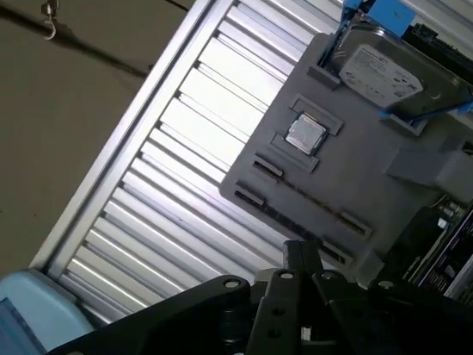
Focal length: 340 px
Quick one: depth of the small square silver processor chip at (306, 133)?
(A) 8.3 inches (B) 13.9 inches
B

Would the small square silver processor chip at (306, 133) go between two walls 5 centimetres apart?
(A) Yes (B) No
A

